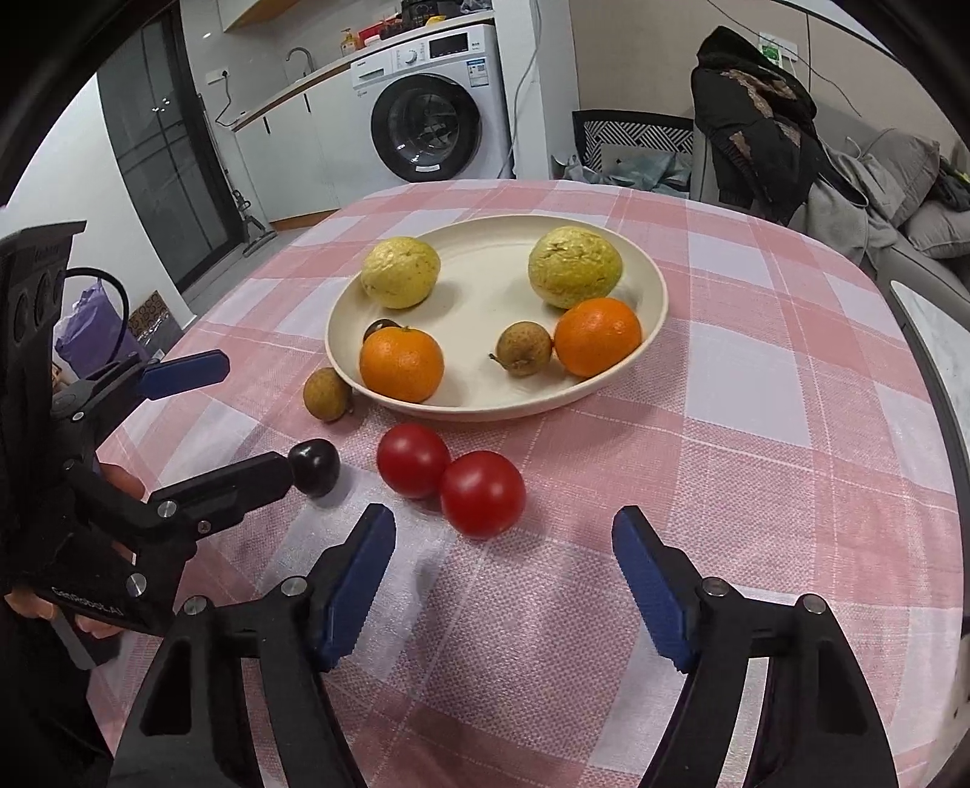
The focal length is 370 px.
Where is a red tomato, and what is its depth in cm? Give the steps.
Pixel: (483, 491)
Edges: (454, 461), (509, 527)
Apparent span = √((509 − 454)² + (527 − 461)²) = 86 px
True span ≈ 3.0 cm
Depth = focal length × true span / apparent span = 370 × 3.0 / 86 = 12.9 cm
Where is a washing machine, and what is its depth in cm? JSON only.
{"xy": [405, 130], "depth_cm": 112.7}
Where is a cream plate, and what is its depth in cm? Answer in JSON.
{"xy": [483, 291], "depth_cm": 23.4}
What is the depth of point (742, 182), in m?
0.619
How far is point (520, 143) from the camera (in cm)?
104.5
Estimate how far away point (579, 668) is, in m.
0.103
